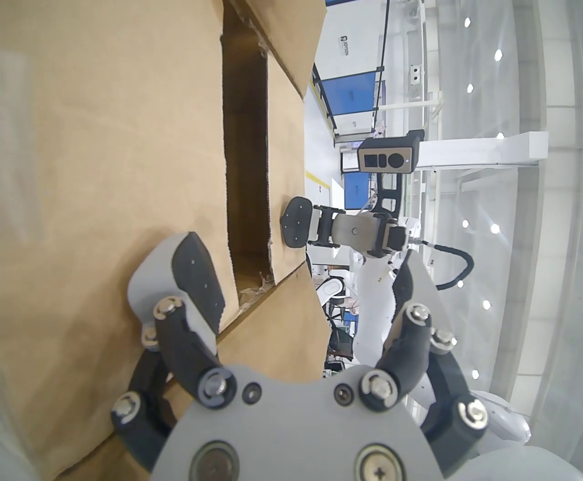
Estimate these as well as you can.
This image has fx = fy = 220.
How far away from the viewer does point x=337, y=11 sit, in cm? Answer in a sentence. -> Point x=337, y=11 has a depth from the camera of 221 cm.
What distance is point x=447, y=24 from the camera at, in cm? Answer in a sentence. -> The depth of point x=447, y=24 is 398 cm.
between point x=209, y=432 and point x=321, y=127 which is further from camera
Answer in a sentence. -> Of point x=209, y=432 and point x=321, y=127, the one farther from the camera is point x=321, y=127.
What's the distance between point x=432, y=72 and point x=321, y=127, in cm? Answer in a sentence. -> A straight line from point x=432, y=72 to point x=321, y=127 would be 286 cm long.
Please report the distance between the lens and point x=431, y=200. Use cm. Answer in a sentence. -> The camera depth at point x=431, y=200 is 541 cm.
